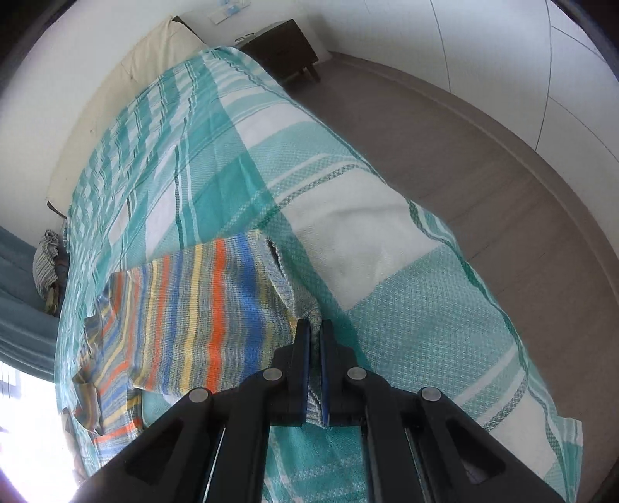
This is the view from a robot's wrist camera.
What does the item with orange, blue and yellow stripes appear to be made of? It appears to be made of woven fabric.
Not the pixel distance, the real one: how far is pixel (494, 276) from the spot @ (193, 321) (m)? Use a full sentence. Going straight from pixel (494, 276) to the spot @ (193, 321) covers 0.593 m.
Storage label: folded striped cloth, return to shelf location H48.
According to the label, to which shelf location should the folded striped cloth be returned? The folded striped cloth should be returned to shelf location H48.
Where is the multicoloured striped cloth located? The striped cloth is on top of the bed.
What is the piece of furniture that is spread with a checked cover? A bed
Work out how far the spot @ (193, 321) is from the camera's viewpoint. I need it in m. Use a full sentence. Seen from the camera, the spot @ (193, 321) lies at a depth of 0.152 m.
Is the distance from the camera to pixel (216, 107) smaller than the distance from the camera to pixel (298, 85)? yes
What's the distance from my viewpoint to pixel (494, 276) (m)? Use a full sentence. The range from the camera to pixel (494, 276) is 0.445 m.
